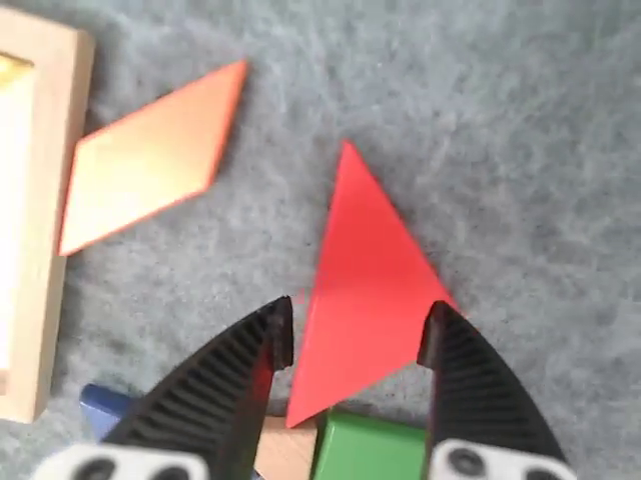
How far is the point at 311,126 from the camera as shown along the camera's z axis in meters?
0.126

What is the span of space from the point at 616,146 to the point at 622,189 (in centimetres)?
1.3

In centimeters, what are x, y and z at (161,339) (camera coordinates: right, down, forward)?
(-5.5, 3.3, 14.9)

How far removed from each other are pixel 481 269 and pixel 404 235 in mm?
28

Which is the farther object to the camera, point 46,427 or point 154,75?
point 46,427

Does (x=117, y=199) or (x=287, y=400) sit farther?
(x=287, y=400)

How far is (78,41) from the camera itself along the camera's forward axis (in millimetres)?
112

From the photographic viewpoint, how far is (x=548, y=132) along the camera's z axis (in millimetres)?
127

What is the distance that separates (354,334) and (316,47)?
0.281 ft

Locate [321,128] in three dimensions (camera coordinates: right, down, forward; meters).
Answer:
(-0.002, -0.031, 0.127)

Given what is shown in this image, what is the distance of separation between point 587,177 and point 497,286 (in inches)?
1.61

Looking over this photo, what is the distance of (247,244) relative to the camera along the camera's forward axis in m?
0.138

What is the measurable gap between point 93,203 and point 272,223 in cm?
5.0

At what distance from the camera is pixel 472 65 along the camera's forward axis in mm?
122

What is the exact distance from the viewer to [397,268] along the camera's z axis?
0.137 metres

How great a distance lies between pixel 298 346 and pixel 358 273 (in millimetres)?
33

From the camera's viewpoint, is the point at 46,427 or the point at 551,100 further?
the point at 46,427

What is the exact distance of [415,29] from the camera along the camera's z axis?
0.119 meters

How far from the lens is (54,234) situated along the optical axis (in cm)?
12.8

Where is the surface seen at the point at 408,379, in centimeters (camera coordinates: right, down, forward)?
(2.7, 4.7, 15.3)

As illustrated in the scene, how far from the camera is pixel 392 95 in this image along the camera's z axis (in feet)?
0.407
